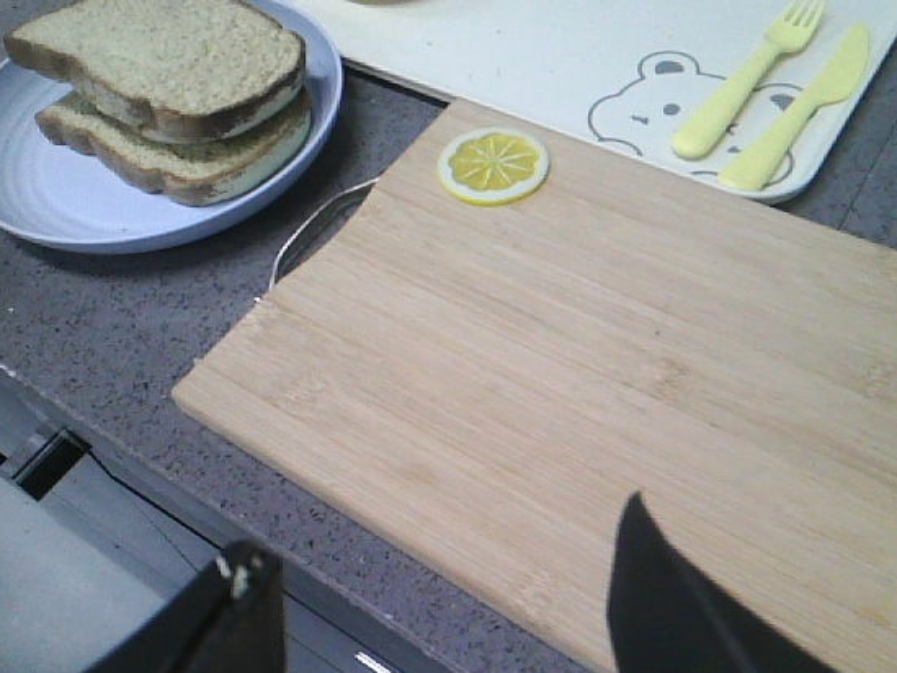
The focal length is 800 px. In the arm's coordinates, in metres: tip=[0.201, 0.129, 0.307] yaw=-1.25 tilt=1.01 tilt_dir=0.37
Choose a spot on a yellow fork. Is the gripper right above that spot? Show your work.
Yellow fork: pixel (749, 74)
Going straight down, the gripper lands: below the image
Offset right in the image ≈ 0.169 m
Offset up in the image ≈ 0.371 m
Image right, in the arm's axes = (cos(yaw), sin(yaw)) = (cos(-1.25), sin(-1.25)) = (0.315, -0.949)
Image up, in the arm's axes = (-sin(yaw), cos(yaw)) = (0.949, 0.315)
Move = offset right * image right + offset up * image up = 0.169 * (0.315, -0.949) + 0.371 * (0.949, 0.315) = (0.405, -0.044) m
New position = tip + move = (0.201, 0.129) + (0.405, -0.044) = (0.606, 0.085) m
Length of the move = sqrt(0.405^2 + (-0.044)^2) = 0.407 m
Lined up (within 0.02 m)? 0.407 >= 0.02, so no
